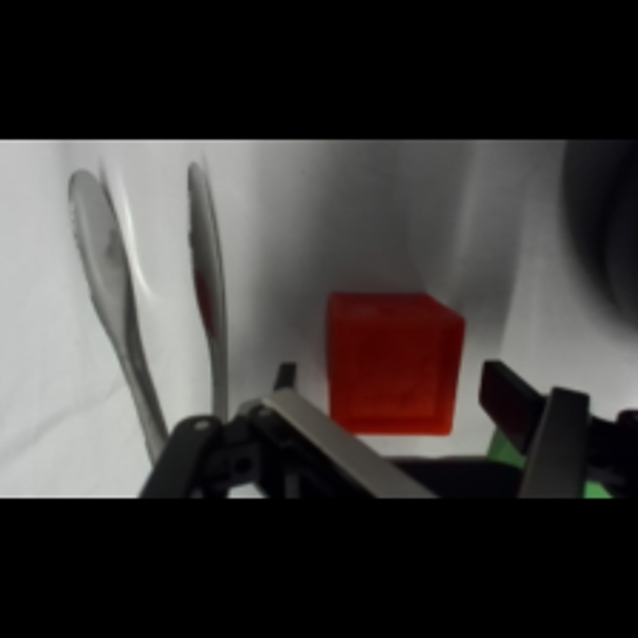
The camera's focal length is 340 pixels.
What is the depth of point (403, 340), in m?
0.146
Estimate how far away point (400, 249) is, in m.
0.184
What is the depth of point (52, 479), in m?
0.220
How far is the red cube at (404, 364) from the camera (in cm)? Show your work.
Actual size ≈ 5.7 cm
Edge pixels: (328, 364), (459, 364)
Size in the image = 459 − 328 = 131 px
Depth = focal length × actual size ÷ size in the image = 340 × 5.7 ÷ 131 = 14.8 cm
